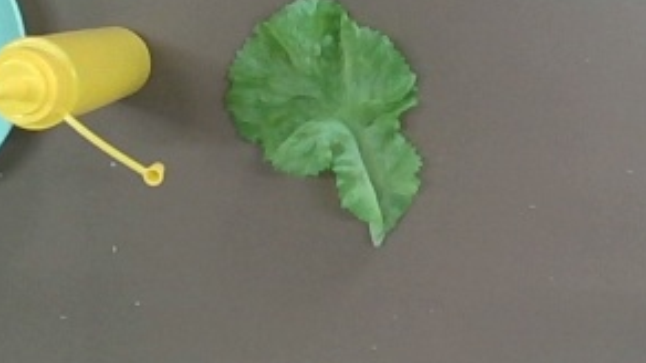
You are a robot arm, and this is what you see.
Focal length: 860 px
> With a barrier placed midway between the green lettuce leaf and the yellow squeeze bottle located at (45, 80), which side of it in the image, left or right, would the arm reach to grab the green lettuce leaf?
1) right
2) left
1) right
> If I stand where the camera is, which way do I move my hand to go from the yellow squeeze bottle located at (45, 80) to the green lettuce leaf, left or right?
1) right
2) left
1) right
